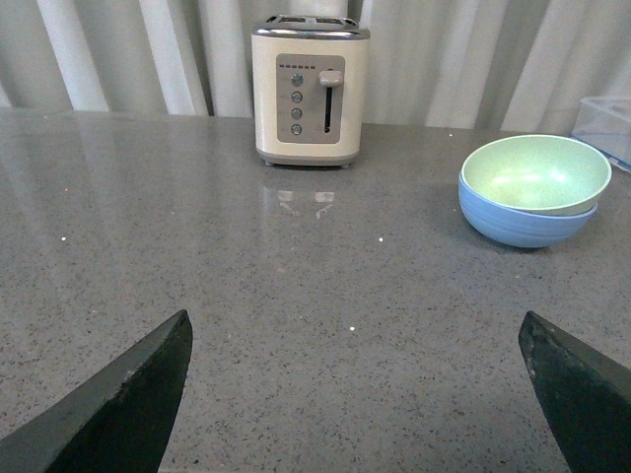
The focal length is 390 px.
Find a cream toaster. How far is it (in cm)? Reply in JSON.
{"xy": [310, 59], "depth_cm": 47.3}
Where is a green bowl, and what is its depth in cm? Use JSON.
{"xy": [546, 174], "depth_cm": 43.7}
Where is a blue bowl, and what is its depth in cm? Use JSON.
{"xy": [507, 226], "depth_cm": 37.1}
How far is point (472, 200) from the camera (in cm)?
39.0
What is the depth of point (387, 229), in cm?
43.7
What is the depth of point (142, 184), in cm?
51.5
